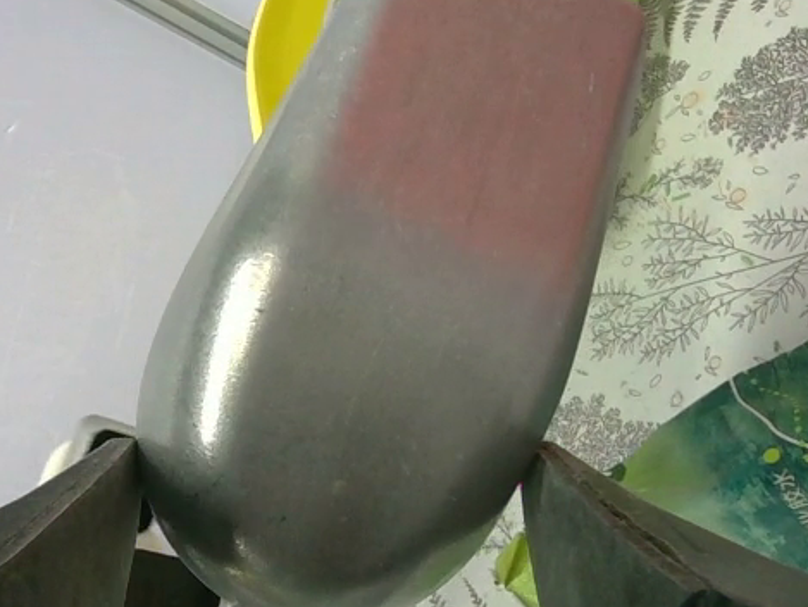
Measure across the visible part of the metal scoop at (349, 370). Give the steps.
True size ≈ 6.8 cm
Opposite edges: (177, 288), (532, 457)
Size in pixels = √((532 − 177)² + (457 − 288)²) = 393 px
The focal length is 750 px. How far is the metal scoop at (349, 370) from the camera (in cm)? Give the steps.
Distance = focal length × true size / size in pixels = 750 × 6.8 / 393 = 13.0 cm
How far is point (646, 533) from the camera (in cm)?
9.5
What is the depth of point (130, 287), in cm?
78.4
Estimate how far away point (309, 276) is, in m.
0.119
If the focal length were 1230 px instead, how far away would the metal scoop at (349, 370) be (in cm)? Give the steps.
Distance = focal length × true size / size in pixels = 1230 × 6.8 / 393 = 21.3 cm
